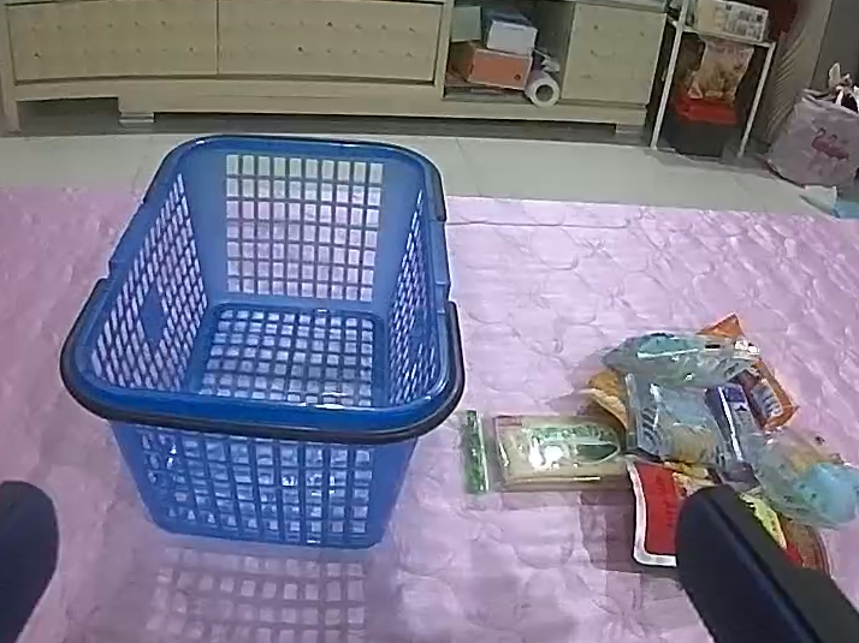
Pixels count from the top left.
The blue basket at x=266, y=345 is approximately 7.1 in in width.
